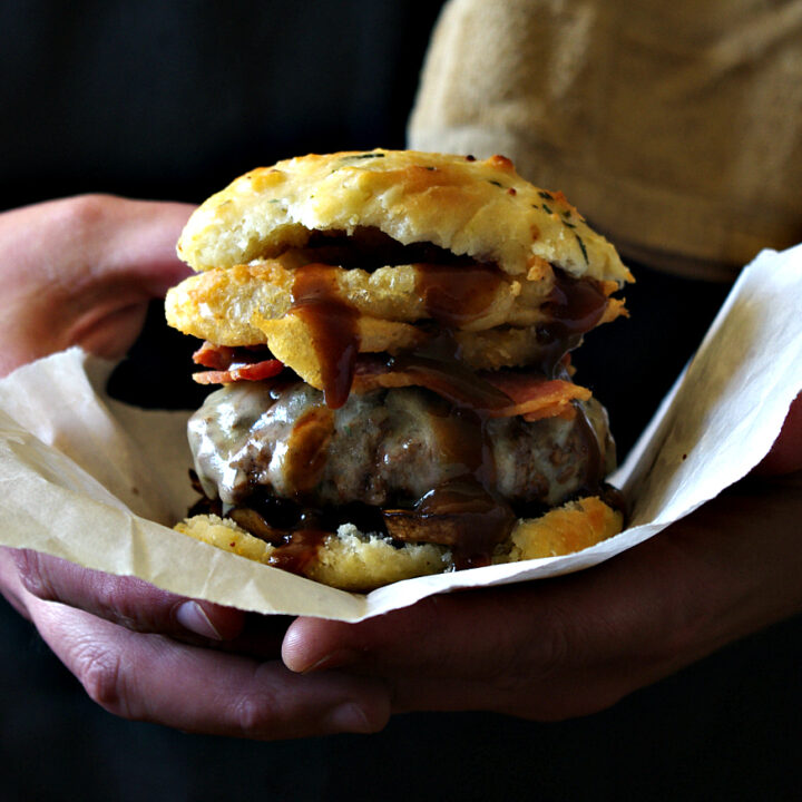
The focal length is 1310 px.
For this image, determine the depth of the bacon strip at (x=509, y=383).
I'd say 0.303 m.
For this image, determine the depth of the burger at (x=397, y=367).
I'd say 0.291 m.
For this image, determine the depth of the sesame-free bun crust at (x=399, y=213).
I'd say 0.278 m.
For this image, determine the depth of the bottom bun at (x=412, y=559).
I'd say 0.286 m.
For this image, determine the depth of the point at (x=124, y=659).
I'd say 0.308 m.
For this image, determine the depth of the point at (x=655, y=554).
I'd say 0.306 m.
